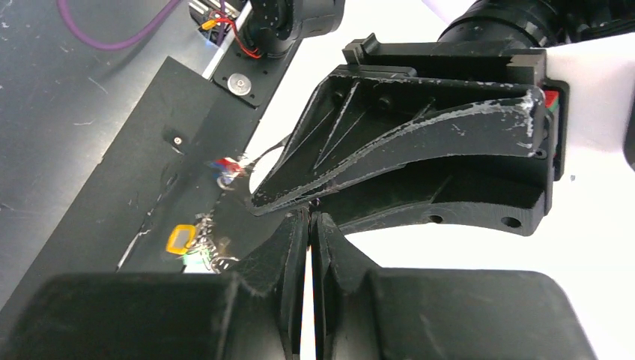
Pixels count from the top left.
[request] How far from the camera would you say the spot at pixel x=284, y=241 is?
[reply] roughly 10.4 cm
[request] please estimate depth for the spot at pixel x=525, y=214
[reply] roughly 13.0 cm
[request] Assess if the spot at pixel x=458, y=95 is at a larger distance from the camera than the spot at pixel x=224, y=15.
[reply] no
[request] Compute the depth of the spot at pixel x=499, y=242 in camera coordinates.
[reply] roughly 63.1 cm
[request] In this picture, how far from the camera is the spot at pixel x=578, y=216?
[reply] roughly 75.9 cm
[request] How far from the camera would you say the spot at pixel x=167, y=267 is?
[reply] roughly 36.5 cm
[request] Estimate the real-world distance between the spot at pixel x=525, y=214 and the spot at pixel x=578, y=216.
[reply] roughly 83.1 cm
